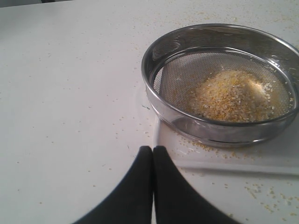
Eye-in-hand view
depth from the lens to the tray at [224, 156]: 260 millimeters
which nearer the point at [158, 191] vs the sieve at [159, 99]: The point at [158, 191]
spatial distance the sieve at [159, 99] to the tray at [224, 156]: 97 millimeters
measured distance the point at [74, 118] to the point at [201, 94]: 180 millimeters
